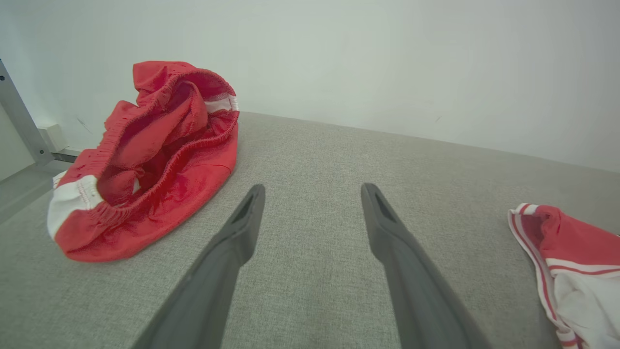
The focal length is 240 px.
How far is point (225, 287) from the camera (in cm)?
7.0
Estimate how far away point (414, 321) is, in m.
0.059
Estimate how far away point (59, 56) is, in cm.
58.9
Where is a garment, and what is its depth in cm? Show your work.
Pixel: (138, 182)
Edges: (83, 261), (214, 73)
Apparent span = √((214 − 83)² + (261 − 73)²) = 229 px
Actual span ≈ 20.3 cm
Distance = focal length × actual span ÷ apparent span = 240 × 20.3 ÷ 229 = 21.3 cm
